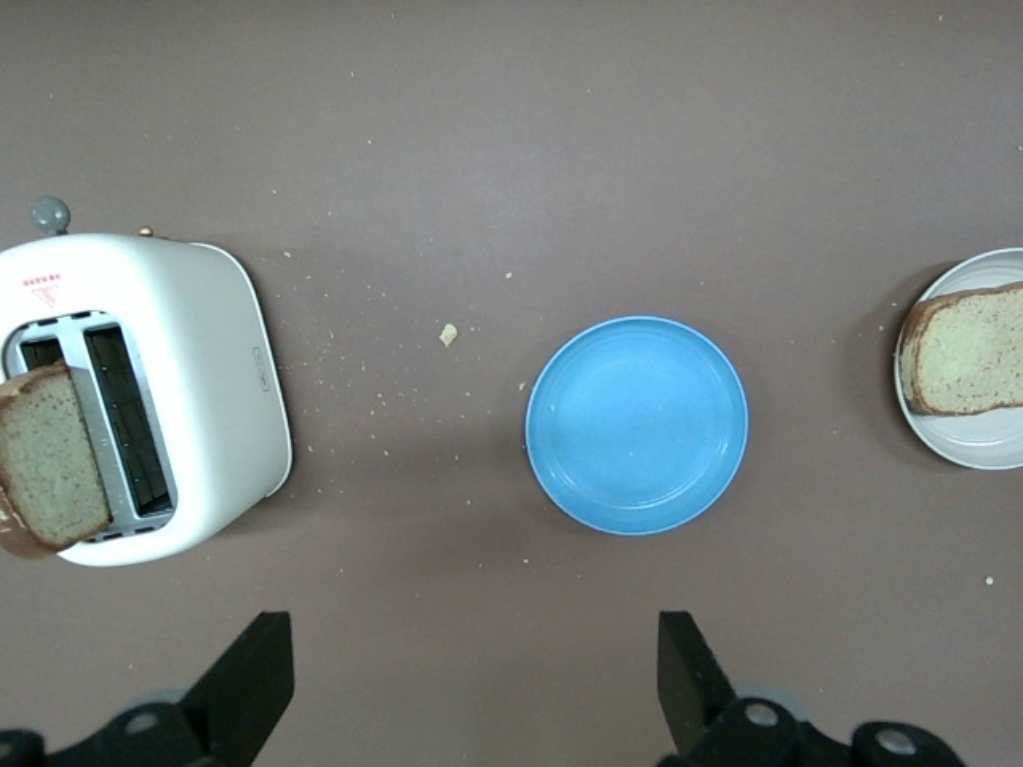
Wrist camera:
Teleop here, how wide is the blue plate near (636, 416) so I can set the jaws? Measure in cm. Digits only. 19.8
